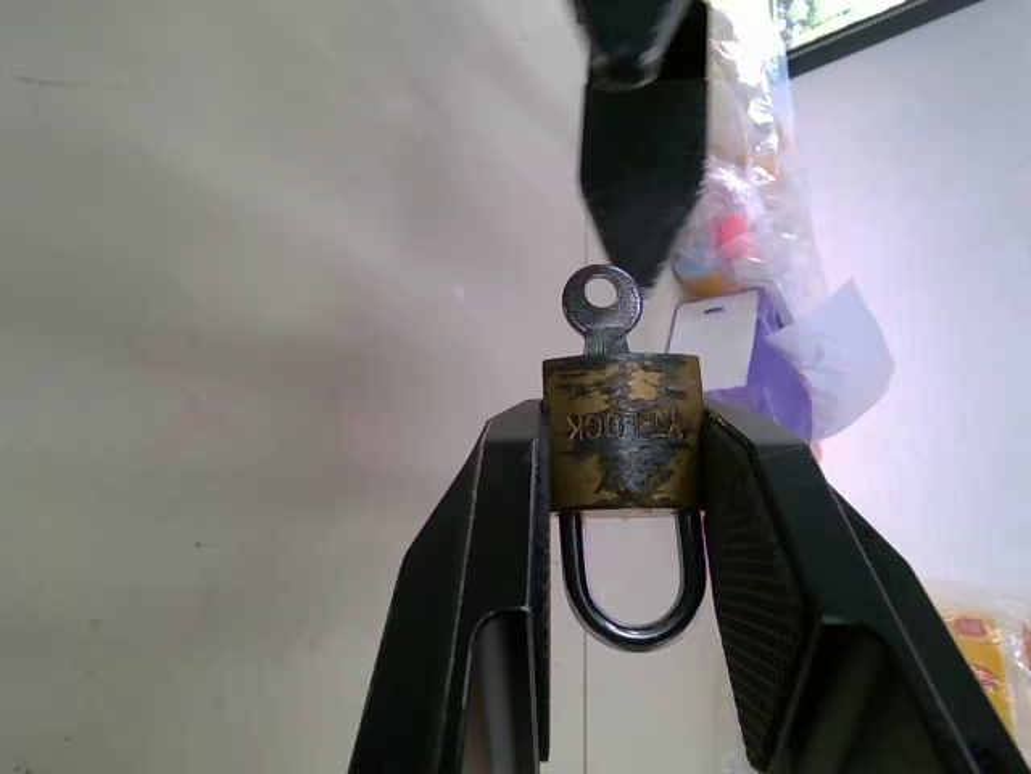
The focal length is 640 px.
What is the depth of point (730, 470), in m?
0.08
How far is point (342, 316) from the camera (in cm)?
20.5
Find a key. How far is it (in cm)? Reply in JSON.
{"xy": [601, 308], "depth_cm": 10.5}
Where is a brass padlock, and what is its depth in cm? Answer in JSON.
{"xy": [621, 432], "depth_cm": 9.2}
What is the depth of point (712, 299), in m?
0.42
